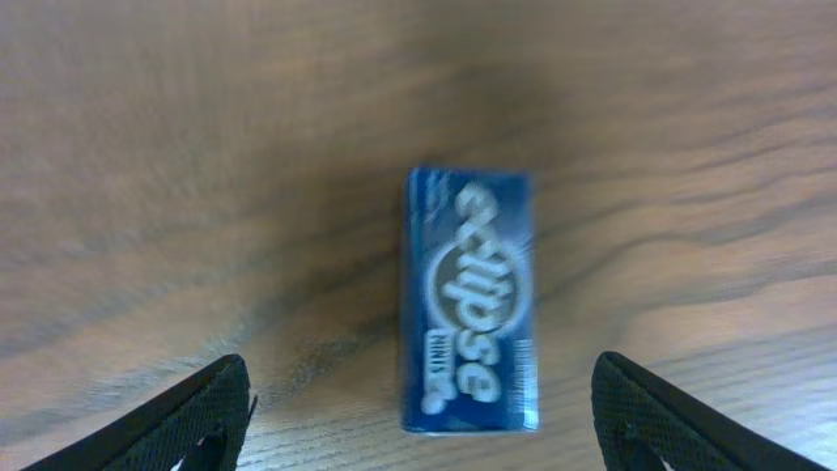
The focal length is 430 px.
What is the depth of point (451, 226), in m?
0.129
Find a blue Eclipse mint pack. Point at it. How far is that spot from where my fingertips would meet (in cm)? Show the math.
Where the fingertips would meet: at (413, 389), depth ≈ 9.5 cm
Blue Eclipse mint pack: at (468, 353), depth ≈ 12.2 cm
Forward = object depth - fingertip depth = 12.2 - 9.5 = 2.7 cm
Right of the fingertips ≈ 1.6 cm
Down from the fingertips ≈ 0.0 cm
Distance = sqrt(forward^2 + right^2 + down^2) = sqrt(2.7^2 + 1.6^2 + 0.0^2) = 3.1 cm
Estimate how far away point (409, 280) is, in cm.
12.9
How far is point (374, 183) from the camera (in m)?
0.152
